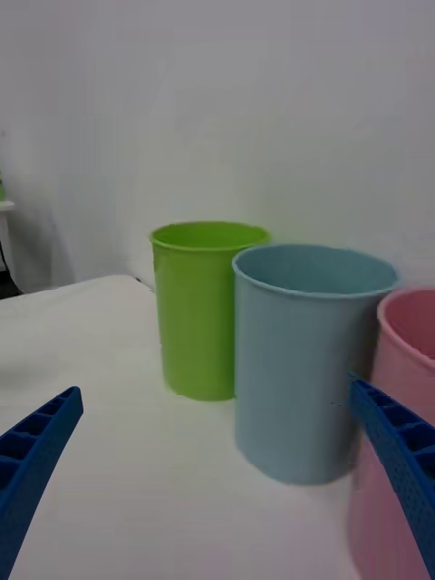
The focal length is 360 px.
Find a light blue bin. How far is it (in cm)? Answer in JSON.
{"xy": [312, 358], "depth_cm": 31.6}
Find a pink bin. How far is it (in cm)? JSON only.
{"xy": [386, 498], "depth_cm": 25.1}
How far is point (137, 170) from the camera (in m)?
0.79
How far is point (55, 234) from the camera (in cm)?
141.6
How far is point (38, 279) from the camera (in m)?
1.89
